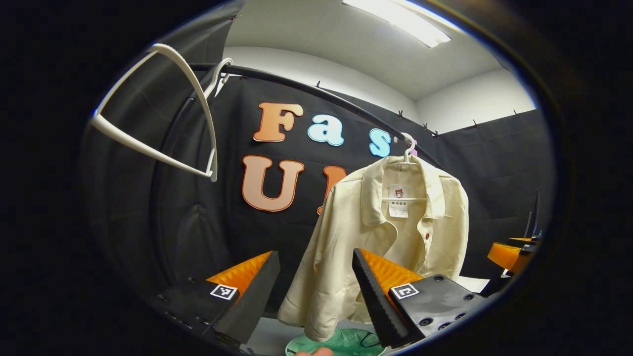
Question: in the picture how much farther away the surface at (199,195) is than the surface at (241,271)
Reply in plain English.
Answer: by 58.7 centimetres

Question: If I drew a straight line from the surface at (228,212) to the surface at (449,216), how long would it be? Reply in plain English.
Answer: Somewhere around 93.8 centimetres.

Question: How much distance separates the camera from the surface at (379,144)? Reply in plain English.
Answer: The surface at (379,144) sits about 96.9 centimetres away.

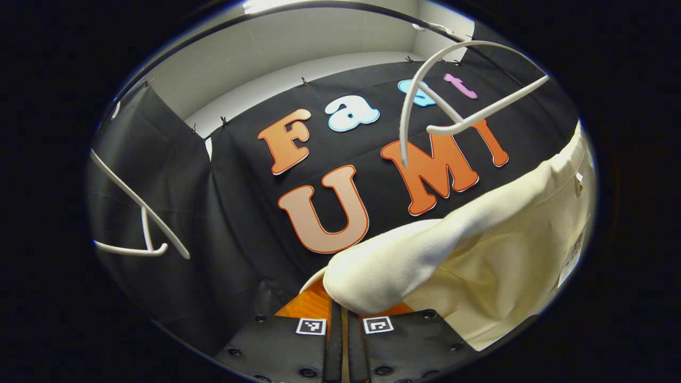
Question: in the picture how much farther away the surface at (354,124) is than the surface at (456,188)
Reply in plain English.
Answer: by 15.4 centimetres

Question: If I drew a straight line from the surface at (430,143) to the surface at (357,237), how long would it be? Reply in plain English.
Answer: Somewhere around 48.4 centimetres.

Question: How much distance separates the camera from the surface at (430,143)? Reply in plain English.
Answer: The surface at (430,143) sits about 56.5 centimetres away.

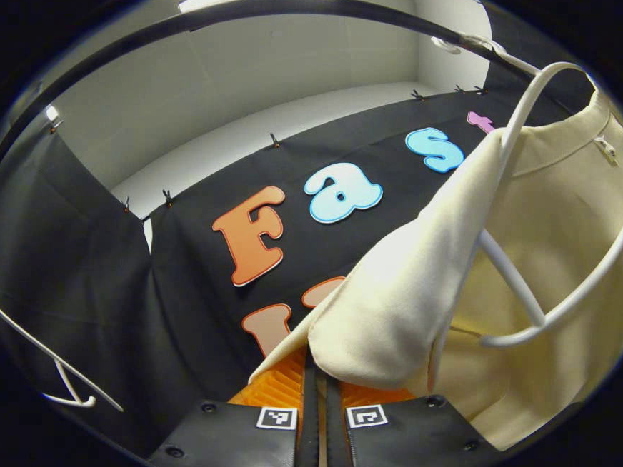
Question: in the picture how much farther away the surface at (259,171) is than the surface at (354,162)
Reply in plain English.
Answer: by 13.0 centimetres

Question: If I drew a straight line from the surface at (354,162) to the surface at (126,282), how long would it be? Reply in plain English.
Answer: Somewhere around 91.7 centimetres.

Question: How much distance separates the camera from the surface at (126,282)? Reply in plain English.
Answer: The surface at (126,282) sits about 57.0 centimetres away.

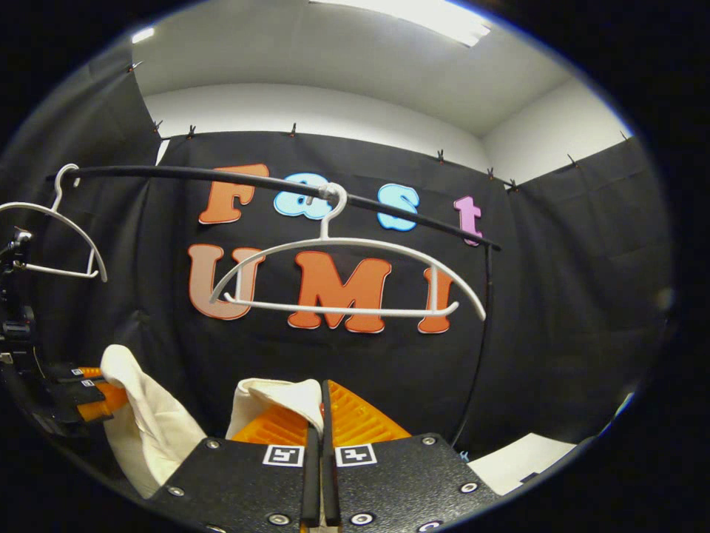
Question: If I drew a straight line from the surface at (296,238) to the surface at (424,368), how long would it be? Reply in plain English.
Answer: Somewhere around 84.9 centimetres.

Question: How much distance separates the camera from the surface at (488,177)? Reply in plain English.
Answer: The surface at (488,177) sits about 127.8 centimetres away.

